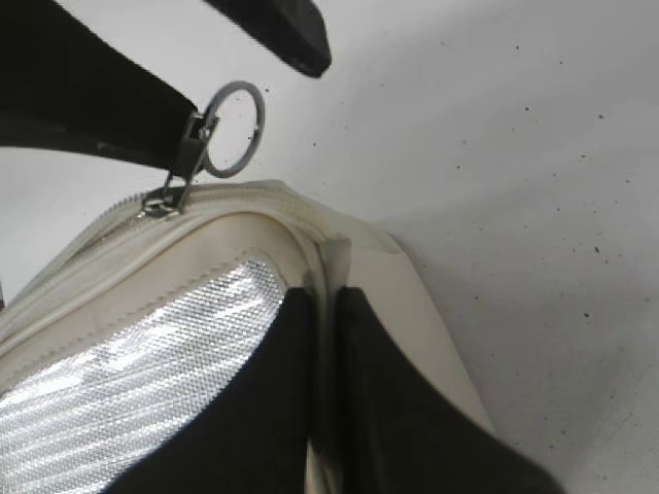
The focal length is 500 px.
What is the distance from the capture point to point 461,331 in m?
0.228

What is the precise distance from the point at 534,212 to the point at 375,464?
0.610ft

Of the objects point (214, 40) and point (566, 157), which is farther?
point (214, 40)

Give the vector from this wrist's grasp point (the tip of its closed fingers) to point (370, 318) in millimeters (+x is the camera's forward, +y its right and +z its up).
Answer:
(-18, 9, 7)

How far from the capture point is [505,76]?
0.230 m

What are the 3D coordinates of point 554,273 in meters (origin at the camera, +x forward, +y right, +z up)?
(0.218, 0.095, -0.019)

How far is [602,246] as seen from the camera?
0.213m

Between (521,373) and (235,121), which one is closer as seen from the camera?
(521,373)

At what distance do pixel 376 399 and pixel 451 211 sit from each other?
0.549ft

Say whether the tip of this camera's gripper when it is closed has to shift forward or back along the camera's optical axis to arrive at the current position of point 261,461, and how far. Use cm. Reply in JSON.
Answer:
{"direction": "back", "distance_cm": 6.1}

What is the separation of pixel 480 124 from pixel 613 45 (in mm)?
62

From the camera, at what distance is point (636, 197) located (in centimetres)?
21.1

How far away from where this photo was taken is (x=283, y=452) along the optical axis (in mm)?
63

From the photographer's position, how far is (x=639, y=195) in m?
0.210

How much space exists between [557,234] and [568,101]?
0.190ft

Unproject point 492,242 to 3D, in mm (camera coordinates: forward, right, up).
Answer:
(226, 72, -6)

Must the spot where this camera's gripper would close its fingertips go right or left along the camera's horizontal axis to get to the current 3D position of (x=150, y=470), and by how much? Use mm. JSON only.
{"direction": "left", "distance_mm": 20}

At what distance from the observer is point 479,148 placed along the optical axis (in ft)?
0.757

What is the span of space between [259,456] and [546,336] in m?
0.186

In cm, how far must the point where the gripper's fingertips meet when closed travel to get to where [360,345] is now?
3.0

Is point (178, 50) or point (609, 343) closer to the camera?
point (609, 343)

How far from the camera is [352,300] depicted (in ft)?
0.365

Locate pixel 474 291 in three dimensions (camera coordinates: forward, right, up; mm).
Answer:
(227, 64, -29)

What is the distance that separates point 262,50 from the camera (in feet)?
0.878
